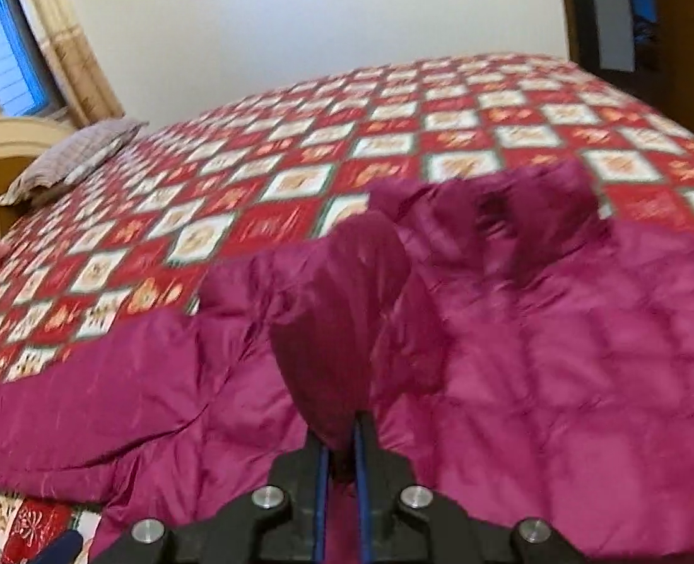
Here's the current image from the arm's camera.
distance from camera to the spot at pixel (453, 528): 6 cm
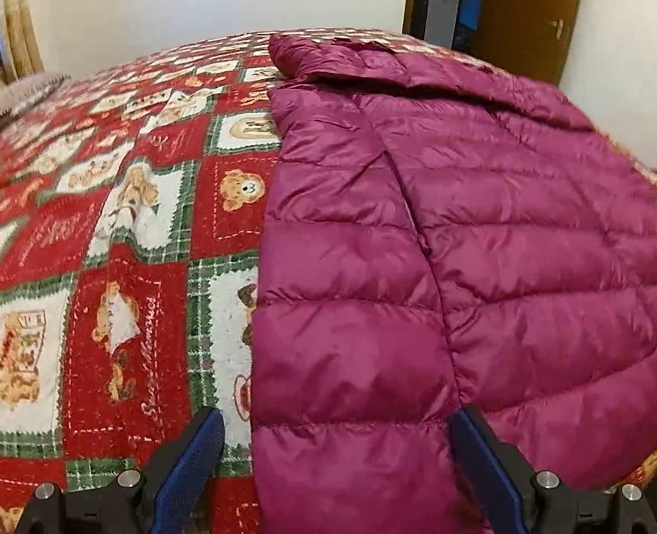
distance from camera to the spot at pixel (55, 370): 11 cm
